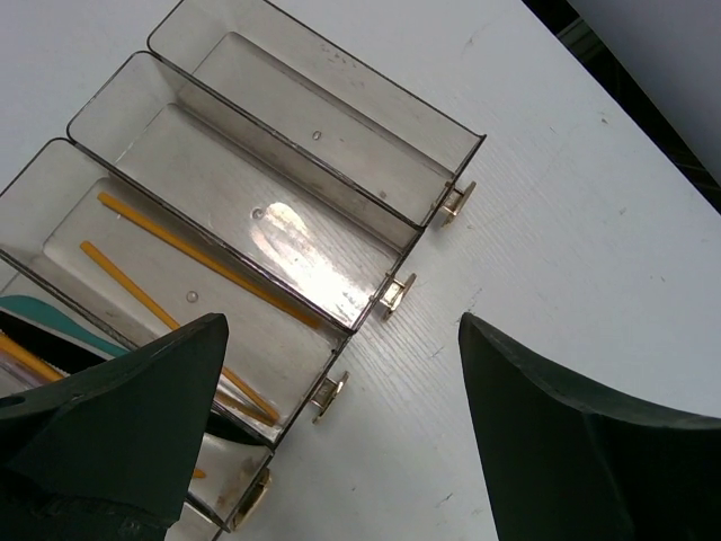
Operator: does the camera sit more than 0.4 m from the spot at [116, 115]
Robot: No.
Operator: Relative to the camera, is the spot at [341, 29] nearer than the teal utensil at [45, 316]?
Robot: No.
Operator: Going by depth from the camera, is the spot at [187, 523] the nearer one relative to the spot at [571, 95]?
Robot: Yes.
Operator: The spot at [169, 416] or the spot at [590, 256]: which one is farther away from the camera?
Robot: The spot at [590, 256] is further.
